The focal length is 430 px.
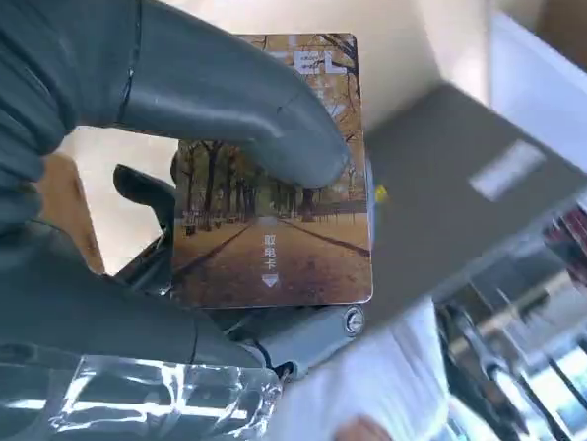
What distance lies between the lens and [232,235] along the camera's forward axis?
123mm

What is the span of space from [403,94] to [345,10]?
0.156 m

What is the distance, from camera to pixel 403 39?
1.412ft

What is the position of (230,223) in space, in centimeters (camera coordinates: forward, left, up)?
(12.3, 1.7, -0.1)

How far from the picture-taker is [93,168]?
0.405 meters

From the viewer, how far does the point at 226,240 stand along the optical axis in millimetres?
123

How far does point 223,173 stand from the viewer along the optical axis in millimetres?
127

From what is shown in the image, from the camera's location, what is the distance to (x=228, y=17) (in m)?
0.339

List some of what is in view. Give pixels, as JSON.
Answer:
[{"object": "card", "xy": [274, 185]}]

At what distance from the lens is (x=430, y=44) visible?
1.486 feet

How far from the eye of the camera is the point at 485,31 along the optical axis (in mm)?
472

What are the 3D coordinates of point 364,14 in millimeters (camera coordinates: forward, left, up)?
(387, -66, 188)
